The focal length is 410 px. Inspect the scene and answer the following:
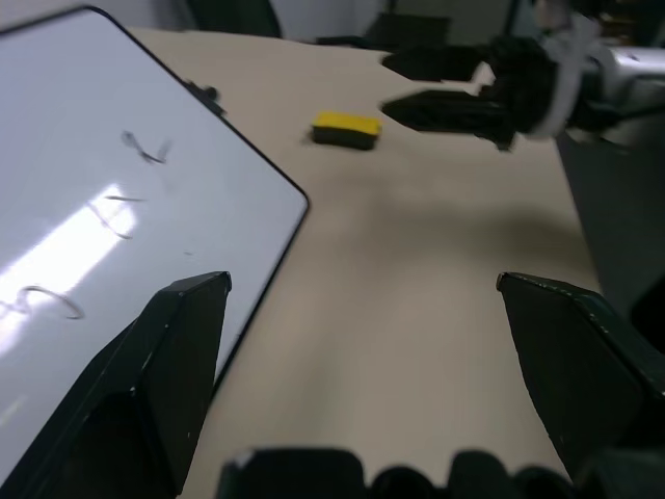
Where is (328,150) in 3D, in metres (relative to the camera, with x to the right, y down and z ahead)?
(-0.004, -0.104, 0.421)

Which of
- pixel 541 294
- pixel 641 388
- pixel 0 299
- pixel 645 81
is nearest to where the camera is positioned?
pixel 641 388

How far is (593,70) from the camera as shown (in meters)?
0.26

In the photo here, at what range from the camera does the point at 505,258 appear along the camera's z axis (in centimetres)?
30.6

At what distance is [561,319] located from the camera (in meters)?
0.08

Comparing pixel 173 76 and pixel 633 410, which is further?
pixel 173 76

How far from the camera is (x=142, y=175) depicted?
0.791 feet

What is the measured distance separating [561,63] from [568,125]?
0.150ft

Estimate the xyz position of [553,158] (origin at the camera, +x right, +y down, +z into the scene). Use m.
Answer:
(0.222, -0.094, 0.409)

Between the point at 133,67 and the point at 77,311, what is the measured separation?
0.17 m

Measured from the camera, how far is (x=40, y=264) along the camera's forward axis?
187mm

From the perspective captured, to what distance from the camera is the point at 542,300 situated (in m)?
0.08

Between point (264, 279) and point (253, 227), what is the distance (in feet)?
0.12

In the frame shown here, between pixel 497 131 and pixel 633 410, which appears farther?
pixel 497 131

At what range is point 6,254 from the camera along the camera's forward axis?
7.14 inches

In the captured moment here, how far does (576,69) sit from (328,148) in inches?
9.19

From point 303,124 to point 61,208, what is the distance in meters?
0.30

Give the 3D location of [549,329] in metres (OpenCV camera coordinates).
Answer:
(0.043, 0.015, 0.081)

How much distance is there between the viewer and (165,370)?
0.212 ft

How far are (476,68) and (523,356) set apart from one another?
0.28 metres

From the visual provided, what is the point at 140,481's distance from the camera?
62 millimetres

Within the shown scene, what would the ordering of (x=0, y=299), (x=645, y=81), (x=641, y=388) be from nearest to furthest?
1. (x=641, y=388)
2. (x=0, y=299)
3. (x=645, y=81)

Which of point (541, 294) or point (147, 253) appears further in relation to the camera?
point (147, 253)
